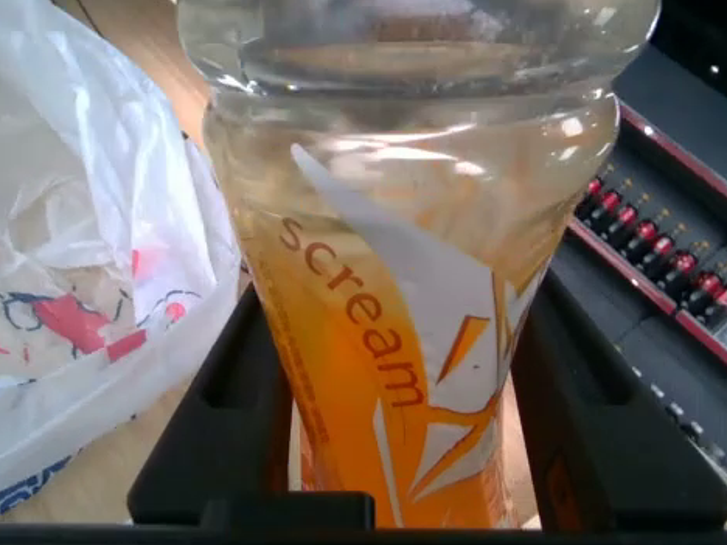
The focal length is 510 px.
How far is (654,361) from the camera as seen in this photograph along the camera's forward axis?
1856 mm

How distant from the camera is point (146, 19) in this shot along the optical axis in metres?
0.640

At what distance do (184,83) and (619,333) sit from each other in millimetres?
1790

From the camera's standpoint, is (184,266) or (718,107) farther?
(718,107)

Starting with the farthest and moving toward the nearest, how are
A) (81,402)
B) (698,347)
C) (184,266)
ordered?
(698,347) > (184,266) > (81,402)

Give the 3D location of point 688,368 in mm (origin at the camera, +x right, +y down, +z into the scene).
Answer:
(1182, 350, 1831)

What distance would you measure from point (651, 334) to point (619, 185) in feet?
2.013

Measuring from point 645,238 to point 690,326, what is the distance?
1.205 feet

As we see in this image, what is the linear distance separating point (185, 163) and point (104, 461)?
0.169m

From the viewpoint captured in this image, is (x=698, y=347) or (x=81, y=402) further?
(x=698, y=347)

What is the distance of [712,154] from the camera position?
1990 mm

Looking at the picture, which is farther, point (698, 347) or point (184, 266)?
point (698, 347)

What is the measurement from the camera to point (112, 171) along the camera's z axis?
300 mm

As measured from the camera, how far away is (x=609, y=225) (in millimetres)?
2003

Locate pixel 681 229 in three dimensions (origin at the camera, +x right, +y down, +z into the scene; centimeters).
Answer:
(124.7, -17.0, 198.1)

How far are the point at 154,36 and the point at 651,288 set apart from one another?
189.1 centimetres

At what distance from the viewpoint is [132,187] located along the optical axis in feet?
0.989

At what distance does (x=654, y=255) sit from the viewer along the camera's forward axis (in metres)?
1.954

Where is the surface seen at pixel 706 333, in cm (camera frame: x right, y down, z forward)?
(125.9, 22.3, 185.2)

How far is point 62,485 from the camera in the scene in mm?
217

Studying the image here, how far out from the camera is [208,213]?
0.978ft

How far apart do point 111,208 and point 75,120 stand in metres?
0.055

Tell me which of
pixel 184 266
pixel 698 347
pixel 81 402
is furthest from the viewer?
pixel 698 347
